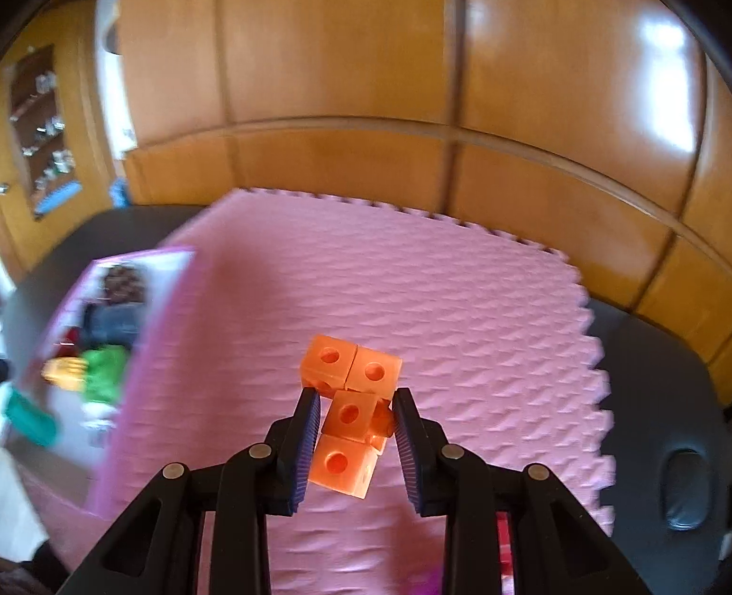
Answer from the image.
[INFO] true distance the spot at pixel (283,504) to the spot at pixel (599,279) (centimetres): 51.5
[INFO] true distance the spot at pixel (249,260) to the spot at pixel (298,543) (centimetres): 29.2
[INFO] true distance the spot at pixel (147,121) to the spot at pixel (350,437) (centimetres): 77.6
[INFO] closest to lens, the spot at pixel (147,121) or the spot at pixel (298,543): spot at pixel (298,543)
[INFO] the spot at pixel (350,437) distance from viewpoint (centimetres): 9.9
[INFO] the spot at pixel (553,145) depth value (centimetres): 28.8
